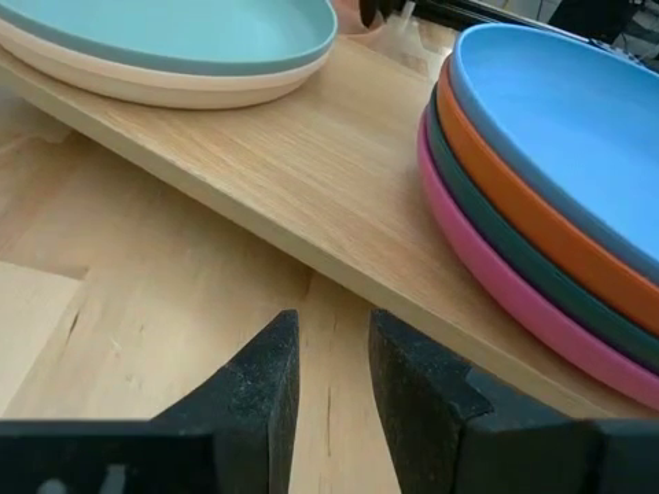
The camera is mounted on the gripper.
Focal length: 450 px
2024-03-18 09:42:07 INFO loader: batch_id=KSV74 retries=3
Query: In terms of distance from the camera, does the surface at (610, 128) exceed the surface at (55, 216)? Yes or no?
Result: Yes.
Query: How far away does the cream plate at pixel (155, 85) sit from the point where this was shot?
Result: About 0.178 m.
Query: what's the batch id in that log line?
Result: the batch id is KSV74.
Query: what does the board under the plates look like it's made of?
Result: it looks like it's made of wood.
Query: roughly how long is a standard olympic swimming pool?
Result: an olympic swimming pool is 50 metres long.
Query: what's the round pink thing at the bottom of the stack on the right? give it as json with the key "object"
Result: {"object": "plate"}
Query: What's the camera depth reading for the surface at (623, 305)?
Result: About 0.125 m.
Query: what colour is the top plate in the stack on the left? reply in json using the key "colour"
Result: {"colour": "teal"}
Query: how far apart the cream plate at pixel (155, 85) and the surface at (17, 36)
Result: About 0.056 m.
